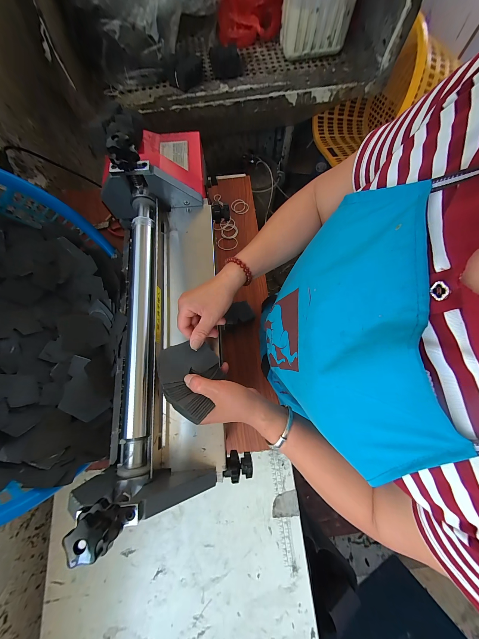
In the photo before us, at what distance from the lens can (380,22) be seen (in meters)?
0.69

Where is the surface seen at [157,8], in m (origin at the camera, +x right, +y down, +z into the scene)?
(-0.252, -0.950, 0.682)

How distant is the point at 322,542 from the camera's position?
1.646ft

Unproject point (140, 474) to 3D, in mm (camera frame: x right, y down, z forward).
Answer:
(-139, 217, 312)

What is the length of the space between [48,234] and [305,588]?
90.9 centimetres

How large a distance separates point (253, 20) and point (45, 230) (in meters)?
0.98

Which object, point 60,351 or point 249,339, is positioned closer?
point 60,351

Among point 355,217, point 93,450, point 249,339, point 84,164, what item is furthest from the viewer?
point 84,164

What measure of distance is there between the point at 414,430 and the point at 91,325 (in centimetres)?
56.6

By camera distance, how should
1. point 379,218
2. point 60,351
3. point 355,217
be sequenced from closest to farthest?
point 379,218 < point 355,217 < point 60,351

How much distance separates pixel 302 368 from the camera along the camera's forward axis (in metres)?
0.24

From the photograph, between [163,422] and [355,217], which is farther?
[163,422]

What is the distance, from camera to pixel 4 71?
620 millimetres

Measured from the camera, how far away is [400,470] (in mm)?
159

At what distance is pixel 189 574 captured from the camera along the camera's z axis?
46.6 centimetres

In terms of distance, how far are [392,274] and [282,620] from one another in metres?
0.69

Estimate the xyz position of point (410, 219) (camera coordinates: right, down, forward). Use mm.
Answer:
(128, -74, 166)

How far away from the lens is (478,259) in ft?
0.44

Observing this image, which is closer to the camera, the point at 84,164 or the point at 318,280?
the point at 318,280

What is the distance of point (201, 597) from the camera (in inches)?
17.95

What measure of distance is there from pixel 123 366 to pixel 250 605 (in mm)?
545

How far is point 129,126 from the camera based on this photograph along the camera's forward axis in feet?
1.52

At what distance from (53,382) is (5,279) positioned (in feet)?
0.71
